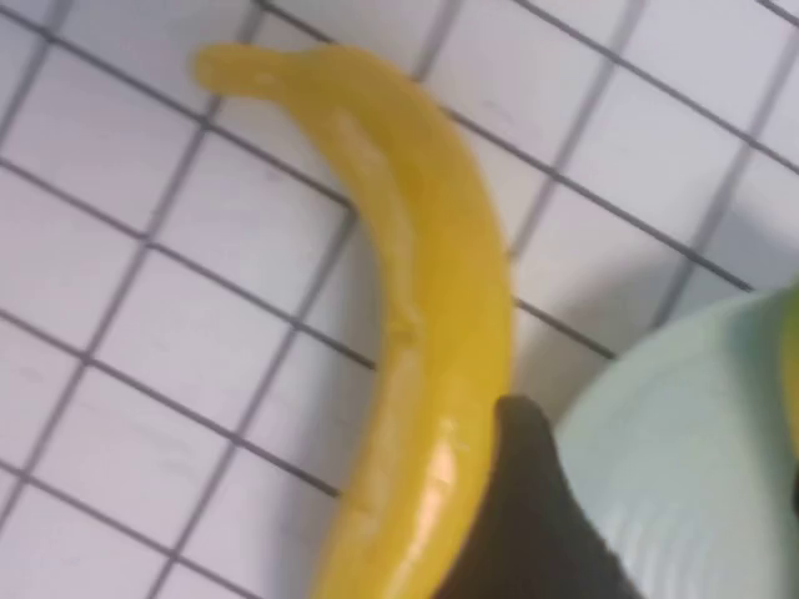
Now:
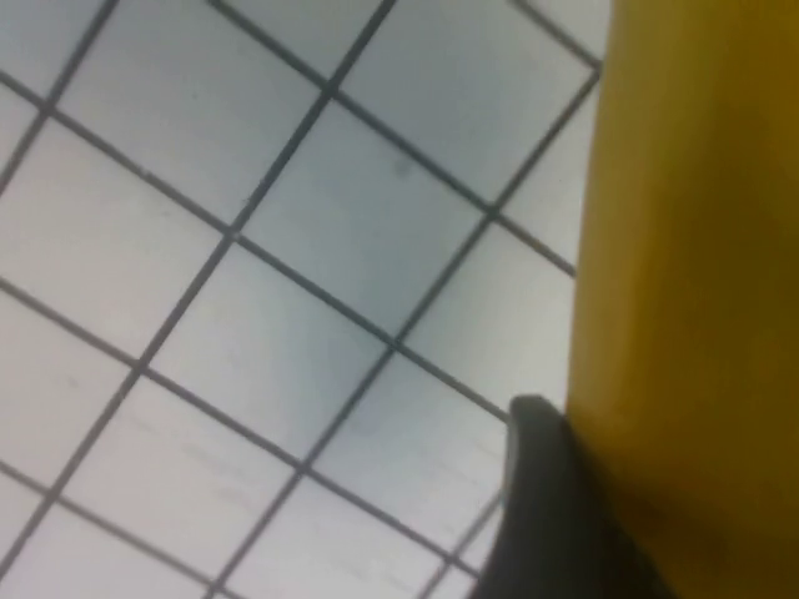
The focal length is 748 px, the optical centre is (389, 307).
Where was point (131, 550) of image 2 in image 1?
[102, 522]
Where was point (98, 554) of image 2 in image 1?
[73, 527]
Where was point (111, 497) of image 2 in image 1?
[82, 475]
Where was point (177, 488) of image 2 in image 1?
[139, 464]
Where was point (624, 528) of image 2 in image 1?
on the gripper
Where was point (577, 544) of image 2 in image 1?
on the gripper
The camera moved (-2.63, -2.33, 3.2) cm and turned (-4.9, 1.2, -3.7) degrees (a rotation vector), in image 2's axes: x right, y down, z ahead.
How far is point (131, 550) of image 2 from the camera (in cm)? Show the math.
Same point in image 1: (102, 522)
Lens distortion: small
With the camera's turn undone = (102, 522) rotated by (4.9, -1.2, 3.7) degrees = (79, 437)
Disparity in y = 437 − 550 = -113 px
Pixels from centre = 437 − 307 = 130 px
Depth = (focal length × move down − pixels from centre × move ahead) ÷ disparity = (748 × (-2.33) − 130 × 3.2) ÷ (-113) = (-1742.84 − 416) ÷ (-113) = -2158.84 ÷ (-113) = 19.1 cm
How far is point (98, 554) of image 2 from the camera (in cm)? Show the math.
Same point in image 1: (73, 527)
Lens distortion: small
With the camera's turn undone = (73, 527) rotated by (4.9, -1.2, 3.7) degrees = (50, 440)
Disparity in y = 440 − 554 = -114 px
Pixels from centre = 440 − 307 = 133 px
Depth = (focal length × move down − pixels from centre × move ahead) ÷ disparity = (748 × (-2.33) − 133 × 3.2) ÷ (-114) = (-1742.84 − 425.6) ÷ (-114) = -2168.44 ÷ (-114) = 19.0 cm
